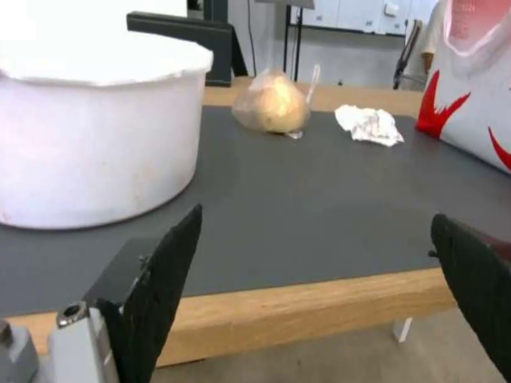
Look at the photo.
How long is the white tissue at [367, 124] physically? -> ~105 millimeters
Which one is more in the foreground, the white tissue at [367, 124] or the takeout bag at [506, 97]? -> The takeout bag
So how far is the white tissue at [367, 124] from the takeout bag at [506, 97]? -> ~181 millimeters
